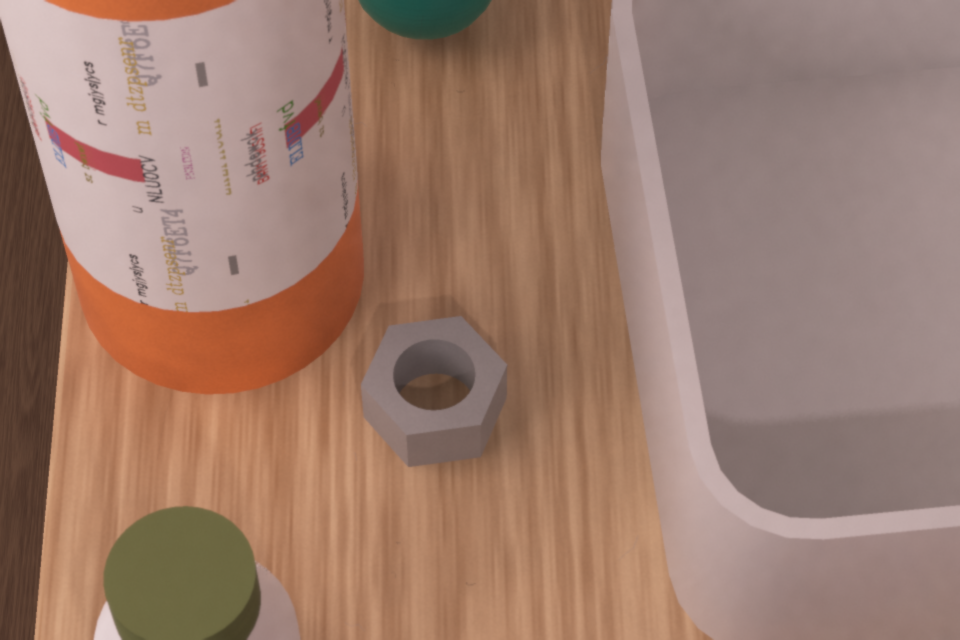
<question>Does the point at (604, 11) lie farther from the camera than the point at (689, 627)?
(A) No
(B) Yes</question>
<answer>(B) Yes</answer>
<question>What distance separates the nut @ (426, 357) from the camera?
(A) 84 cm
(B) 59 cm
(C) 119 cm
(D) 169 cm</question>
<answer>(B) 59 cm</answer>
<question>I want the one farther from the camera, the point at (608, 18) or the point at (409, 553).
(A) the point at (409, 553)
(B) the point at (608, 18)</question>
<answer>(B) the point at (608, 18)</answer>
